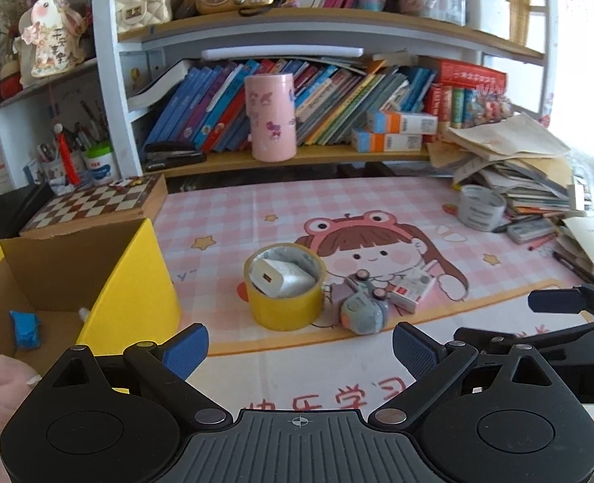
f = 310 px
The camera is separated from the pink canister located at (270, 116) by 504 mm.
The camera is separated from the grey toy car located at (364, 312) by 257 mm.
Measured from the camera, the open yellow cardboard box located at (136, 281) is 211 mm away.
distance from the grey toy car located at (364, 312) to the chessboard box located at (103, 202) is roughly 450 mm
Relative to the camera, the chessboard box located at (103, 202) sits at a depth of 445 mm.
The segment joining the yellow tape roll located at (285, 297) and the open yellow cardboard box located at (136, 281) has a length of 134 mm.
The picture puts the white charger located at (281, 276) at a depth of 281 mm.
